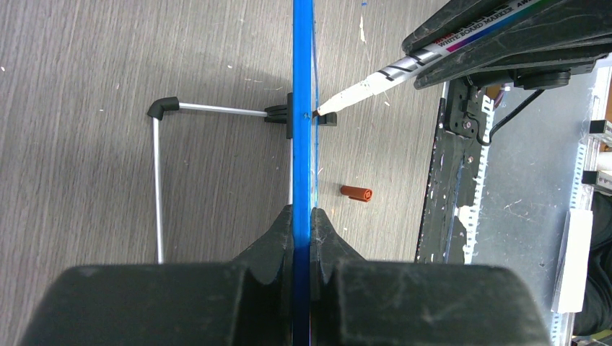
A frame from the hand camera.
Input: whether pixel (81,127) is farther from the viewer than pixel (372,256)
Options: Yes | No
Output: No
Input: How far does pixel (574,157) lie from the point of view of this shot?
Options: 1268 millimetres | 176 millimetres | 341 millimetres | 657 millimetres
Output: 657 millimetres
Input: Looking at this photo, would you say pixel (83,60) is nearer to the camera than pixel (374,196)?
Options: Yes | No
Output: Yes
Input: What depth does the camera see pixel (49,100) at?
Options: 215 millimetres | 445 millimetres
Output: 215 millimetres
Input: Camera distance of pixel (163,197)?
Options: 257 millimetres | 160 millimetres
Output: 257 millimetres
